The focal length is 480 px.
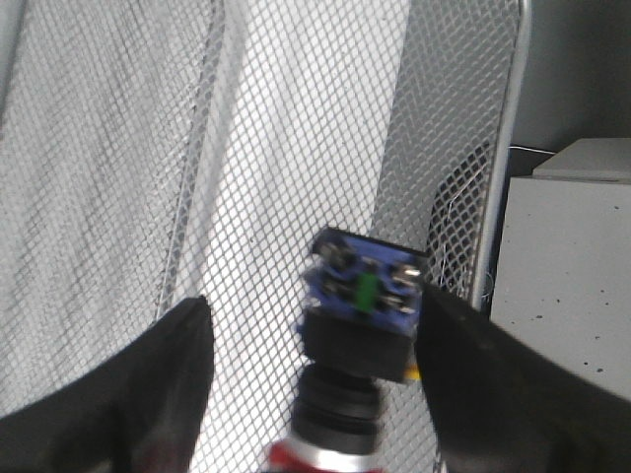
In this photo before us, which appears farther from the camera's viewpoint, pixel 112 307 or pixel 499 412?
pixel 112 307

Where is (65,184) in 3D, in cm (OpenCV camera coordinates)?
(-12.9, -1.5, 25.1)

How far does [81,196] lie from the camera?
251mm

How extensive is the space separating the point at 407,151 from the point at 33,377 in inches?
9.22

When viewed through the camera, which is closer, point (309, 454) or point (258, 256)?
point (309, 454)

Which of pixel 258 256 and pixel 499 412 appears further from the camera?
pixel 258 256

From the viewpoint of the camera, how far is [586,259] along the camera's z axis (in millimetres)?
685

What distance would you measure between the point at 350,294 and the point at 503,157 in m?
0.159

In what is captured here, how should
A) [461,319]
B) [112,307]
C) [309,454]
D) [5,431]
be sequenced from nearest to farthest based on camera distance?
[5,431] < [461,319] < [309,454] < [112,307]

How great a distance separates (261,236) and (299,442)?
5.33 inches

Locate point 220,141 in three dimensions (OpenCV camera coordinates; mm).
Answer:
(-52, -40, 264)

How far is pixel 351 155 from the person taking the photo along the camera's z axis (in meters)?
0.266

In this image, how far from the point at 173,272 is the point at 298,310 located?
7.1 centimetres

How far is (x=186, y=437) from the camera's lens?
92 millimetres

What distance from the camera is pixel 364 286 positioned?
0.459ft

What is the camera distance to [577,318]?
2.242 feet

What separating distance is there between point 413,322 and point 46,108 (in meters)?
0.222

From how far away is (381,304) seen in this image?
0.140 m

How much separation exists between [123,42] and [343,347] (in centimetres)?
21.2

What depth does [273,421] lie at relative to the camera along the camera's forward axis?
0.262m

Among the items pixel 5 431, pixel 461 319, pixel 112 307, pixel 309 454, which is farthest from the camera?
pixel 112 307

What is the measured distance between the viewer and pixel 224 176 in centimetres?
26.3

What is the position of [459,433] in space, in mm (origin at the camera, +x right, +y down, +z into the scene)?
(27, 42, 93)
